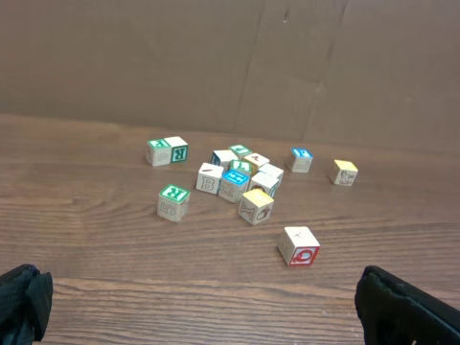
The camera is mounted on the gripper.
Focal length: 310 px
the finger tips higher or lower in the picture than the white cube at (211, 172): Lower.
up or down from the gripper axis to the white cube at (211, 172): Down.
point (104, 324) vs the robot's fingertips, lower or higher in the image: Lower.
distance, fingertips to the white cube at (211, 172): 337 mm.
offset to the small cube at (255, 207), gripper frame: 77 mm right, 133 mm down, 252 mm forward.
